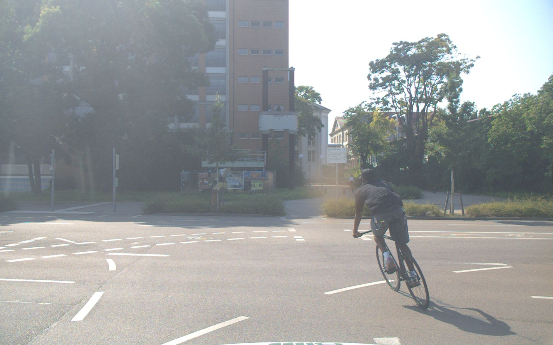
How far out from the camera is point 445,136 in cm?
2302

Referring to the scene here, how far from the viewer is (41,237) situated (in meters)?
13.9

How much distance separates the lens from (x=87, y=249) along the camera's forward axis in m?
11.1

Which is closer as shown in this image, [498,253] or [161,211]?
[498,253]

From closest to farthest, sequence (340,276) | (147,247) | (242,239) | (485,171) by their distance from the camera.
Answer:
(340,276)
(147,247)
(242,239)
(485,171)

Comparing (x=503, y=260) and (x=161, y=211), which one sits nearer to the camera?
(x=503, y=260)

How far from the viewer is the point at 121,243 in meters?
12.5

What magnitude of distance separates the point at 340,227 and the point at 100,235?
8.30m

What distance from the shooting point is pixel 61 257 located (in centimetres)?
991

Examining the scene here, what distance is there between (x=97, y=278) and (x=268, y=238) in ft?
21.6

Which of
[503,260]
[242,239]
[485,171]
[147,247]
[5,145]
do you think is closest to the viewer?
[503,260]

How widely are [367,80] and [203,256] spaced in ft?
152

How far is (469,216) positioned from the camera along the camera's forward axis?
22.2 metres

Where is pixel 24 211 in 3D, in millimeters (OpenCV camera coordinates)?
(-15059, 2349, 27283)

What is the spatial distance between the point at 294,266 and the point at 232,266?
113cm

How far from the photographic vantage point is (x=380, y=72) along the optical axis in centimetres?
5289

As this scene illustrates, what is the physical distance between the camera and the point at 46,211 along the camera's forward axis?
2743cm

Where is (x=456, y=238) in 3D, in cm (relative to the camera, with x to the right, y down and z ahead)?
(508, 191, 1350)

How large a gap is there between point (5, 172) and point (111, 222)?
36.9 metres

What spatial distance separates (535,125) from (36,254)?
27468mm

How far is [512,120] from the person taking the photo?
1166 inches

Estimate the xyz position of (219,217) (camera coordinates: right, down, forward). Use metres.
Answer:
(-3.01, 2.23, 22.86)

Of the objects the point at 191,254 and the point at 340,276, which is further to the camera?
the point at 191,254
